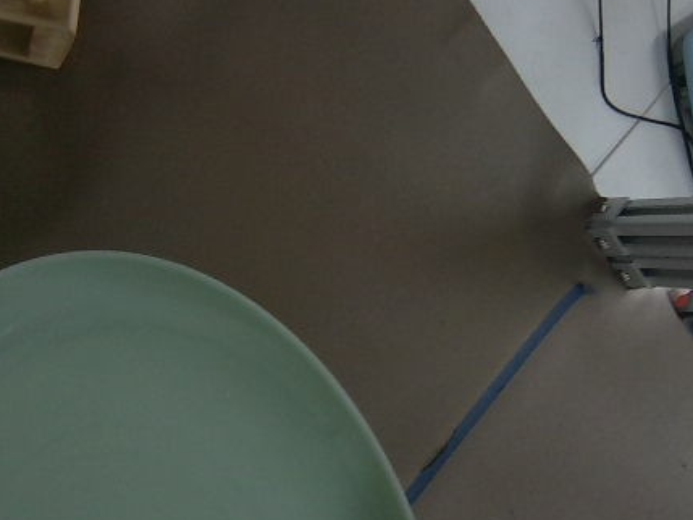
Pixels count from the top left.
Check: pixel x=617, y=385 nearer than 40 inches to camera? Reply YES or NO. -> YES
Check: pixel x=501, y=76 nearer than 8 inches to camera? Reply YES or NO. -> NO
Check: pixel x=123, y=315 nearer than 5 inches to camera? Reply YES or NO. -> NO
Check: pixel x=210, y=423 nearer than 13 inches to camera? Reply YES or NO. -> YES
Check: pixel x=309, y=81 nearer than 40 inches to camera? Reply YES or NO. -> YES
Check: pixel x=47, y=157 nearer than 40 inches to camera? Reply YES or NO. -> YES
